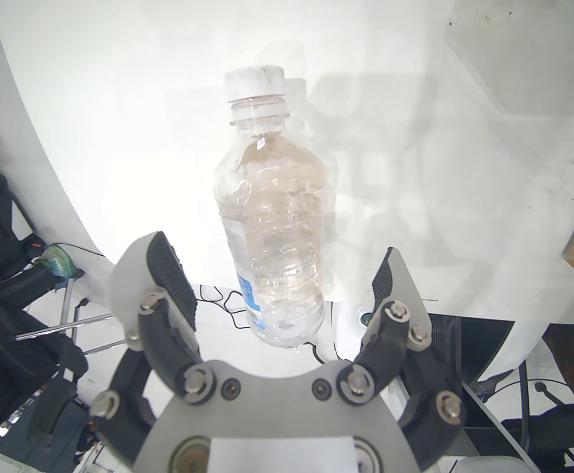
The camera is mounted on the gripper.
The camera depth at the desk @ column 404, row 134 is 129 mm.
Depth-wise, of the spot at pixel column 130, row 373 and the spot at pixel column 98, row 241, the nearer is the spot at pixel column 130, row 373.
Checking the spot at pixel column 213, row 19 against the spot at pixel column 220, row 307, the farther from the camera turns out to be the spot at pixel column 220, row 307.
The estimated depth of the spot at pixel column 361, row 126 from the camera is 132 mm.
The spot at pixel column 51, row 211 sits 1203 mm from the camera.
The camera is separated from the spot at pixel column 389, row 74 by 114 mm.
Measured point to point, the desk @ column 404, row 134 and the spot at pixel column 361, row 126 are 27 mm apart.
